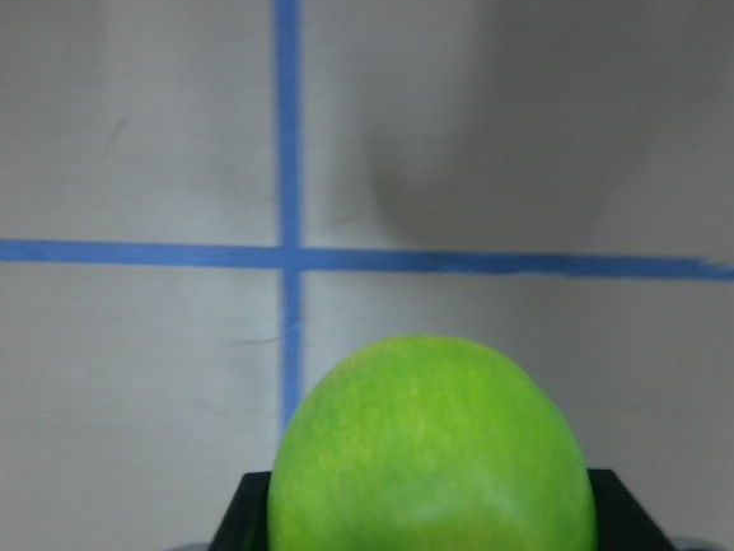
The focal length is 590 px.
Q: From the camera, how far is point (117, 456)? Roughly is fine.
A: Its depth is about 30 cm.
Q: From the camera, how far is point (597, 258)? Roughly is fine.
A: Its depth is about 25 cm.
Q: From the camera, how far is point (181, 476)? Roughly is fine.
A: Its depth is about 30 cm.
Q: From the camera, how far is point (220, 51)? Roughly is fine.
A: Its depth is about 23 cm.
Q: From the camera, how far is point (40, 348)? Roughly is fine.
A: Its depth is about 28 cm.
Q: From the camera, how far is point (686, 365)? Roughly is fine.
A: Its depth is about 27 cm.
